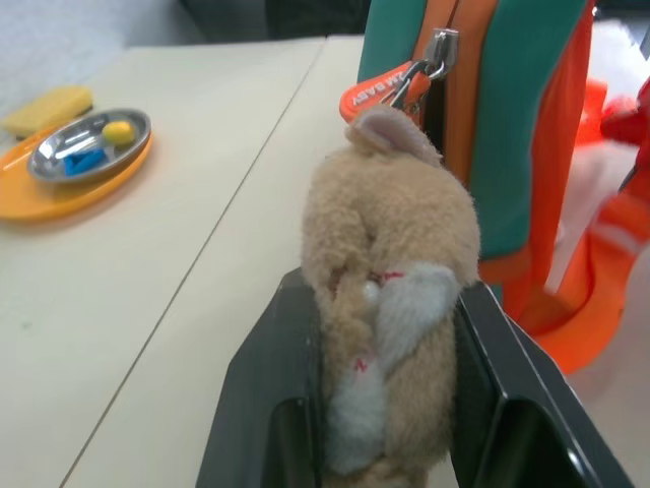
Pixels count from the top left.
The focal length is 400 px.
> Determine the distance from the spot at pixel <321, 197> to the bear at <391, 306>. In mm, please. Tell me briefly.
About 24 mm.
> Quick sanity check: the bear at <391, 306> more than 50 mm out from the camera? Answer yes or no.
yes
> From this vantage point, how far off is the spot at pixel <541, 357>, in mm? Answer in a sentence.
I'd estimate 60 mm.
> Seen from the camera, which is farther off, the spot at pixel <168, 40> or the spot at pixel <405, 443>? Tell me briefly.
Farther: the spot at pixel <168, 40>
